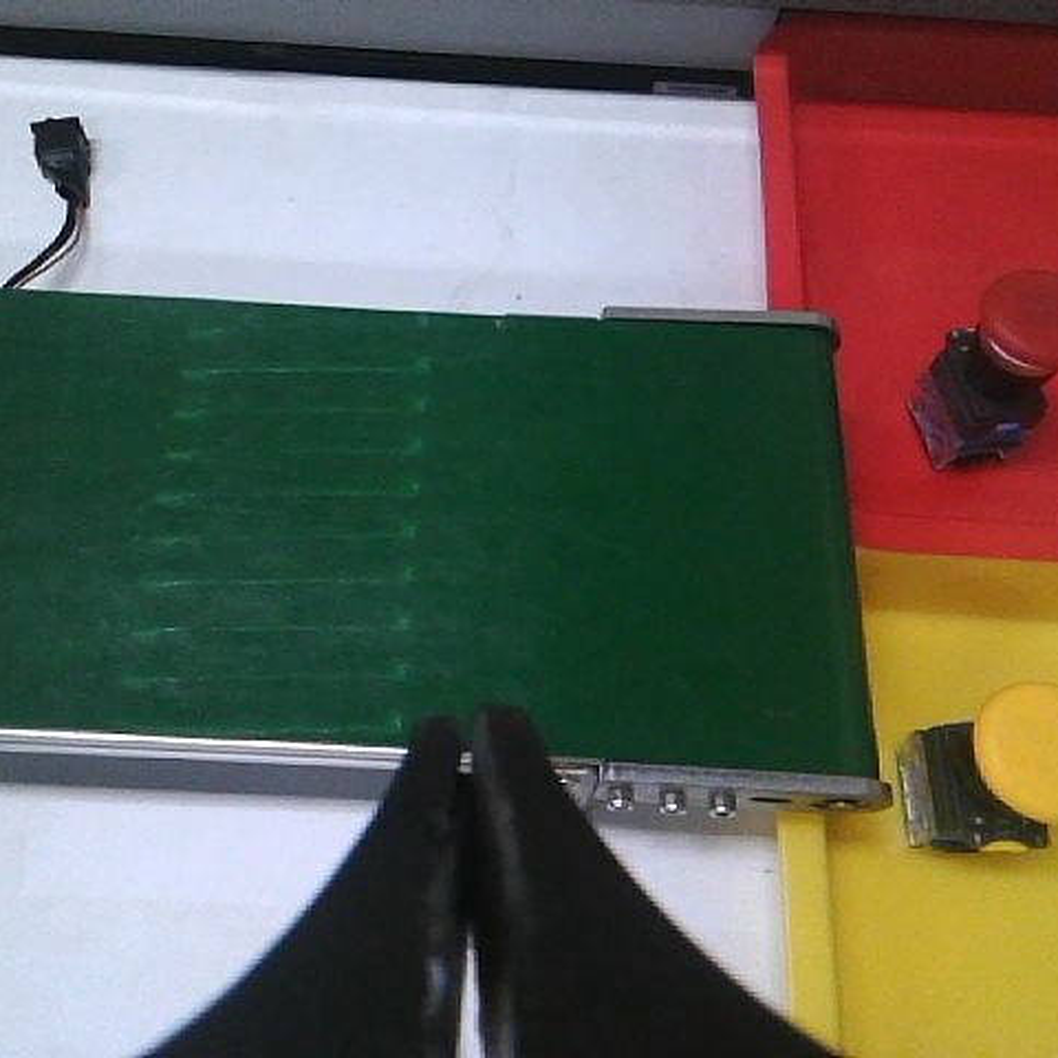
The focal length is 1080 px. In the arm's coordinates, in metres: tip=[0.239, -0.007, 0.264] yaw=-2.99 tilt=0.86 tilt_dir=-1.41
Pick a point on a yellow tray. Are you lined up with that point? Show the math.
Yellow tray: at (869, 924)
Going straight down, the gripper lands at: (506, 998)
Error right in the picture ≈ 0.115 m
Error up in the picture ≈ 0.020 m
Picture right, in the arm's axes = (cos(yaw), sin(yaw)) = (cos(-2.99), sin(-2.99)) = (-0.989, -0.151)
Picture up, in the arm's axes = (-sin(yaw), cos(yaw)) = (0.151, -0.989)
Move = error right * picture right + error up * picture up = 0.115 * (-0.989, -0.151) + 0.020 * (0.151, -0.989) = (-0.111, -0.037) m
Goal = tip + move = (0.239, -0.007) + (-0.111, -0.037) = (0.128, -0.044) m
Distance to move = sqrt((-0.111)^2 + (-0.037)^2) = 0.117 m
Lined up (within 0.02 m)? 0.117 >= 0.02, so no
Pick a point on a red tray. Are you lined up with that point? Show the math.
Red tray: at (869, 331)
Going straight down, the gripper lands at: (506, 998)
Error right in the picture ≈ 0.158 m
Error up in the picture ≈ 0.245 m
Picture right, in the arm's axes = (cos(yaw), sin(yaw)) = (cos(-2.99), sin(-2.99)) = (-0.989, -0.151)
Picture up, in the arm's axes = (-sin(yaw), cos(yaw)) = (0.151, -0.989)
Move = error right * picture right + error up * picture up = 0.158 * (-0.989, -0.151) + 0.245 * (0.151, -0.989) = (-0.119, -0.266) m
Goal = tip + move = (0.239, -0.007) + (-0.119, -0.266) = (0.120, -0.273) m
Distance to move = sqrt((-0.119)^2 + (-0.266)^2) = 0.291 m
Lined up (within 0.02 m)? 0.291 >= 0.02, so no
